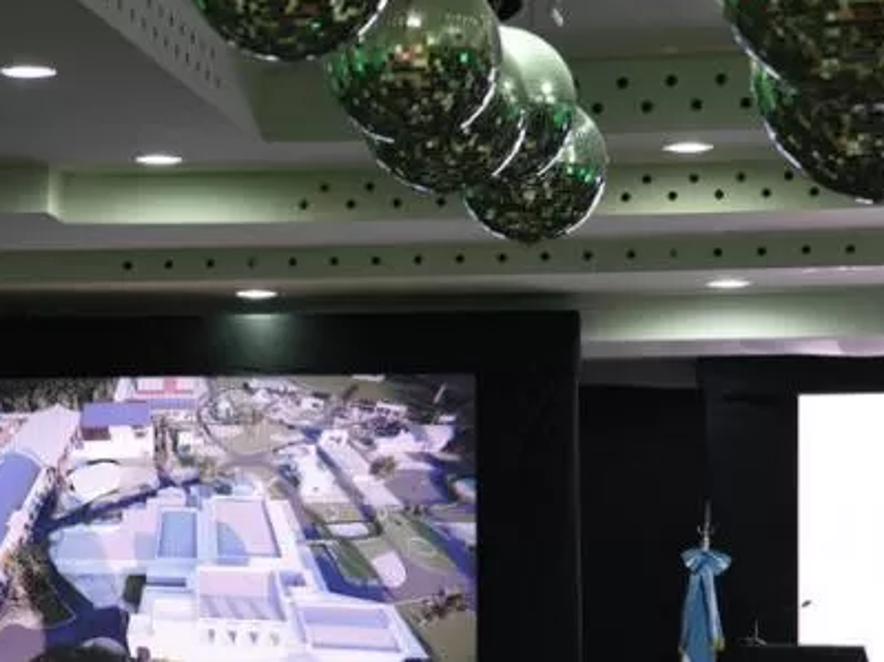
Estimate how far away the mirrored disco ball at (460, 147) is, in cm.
557.4
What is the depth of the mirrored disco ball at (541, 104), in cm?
596.1
